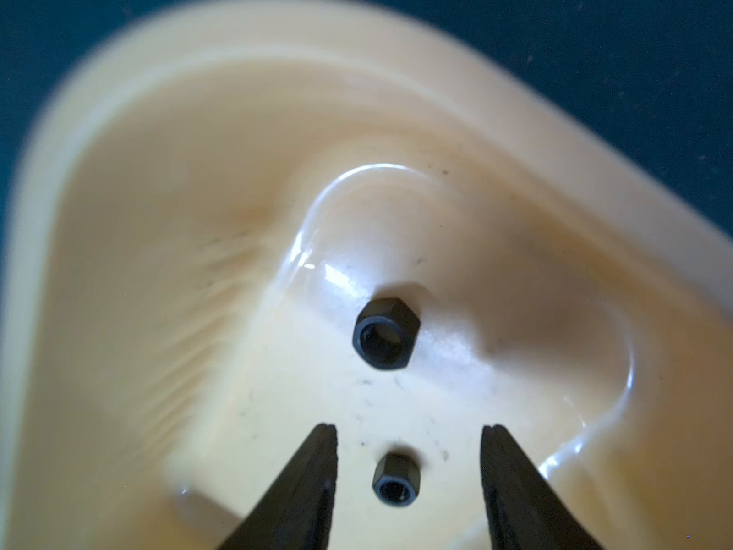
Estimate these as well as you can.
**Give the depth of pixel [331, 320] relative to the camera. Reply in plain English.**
About 114 millimetres from the camera.

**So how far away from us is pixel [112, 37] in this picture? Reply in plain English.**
It's about 103 millimetres away.

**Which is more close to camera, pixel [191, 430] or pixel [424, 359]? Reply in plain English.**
Pixel [424, 359], I think.

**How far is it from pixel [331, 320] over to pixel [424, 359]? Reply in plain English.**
About 36 millimetres apart.

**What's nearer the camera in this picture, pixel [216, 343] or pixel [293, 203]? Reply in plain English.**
The nearer one is pixel [293, 203].

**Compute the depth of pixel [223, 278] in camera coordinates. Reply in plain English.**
Estimated at 101 millimetres.

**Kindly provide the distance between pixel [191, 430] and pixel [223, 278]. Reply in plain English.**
Close to 88 millimetres.

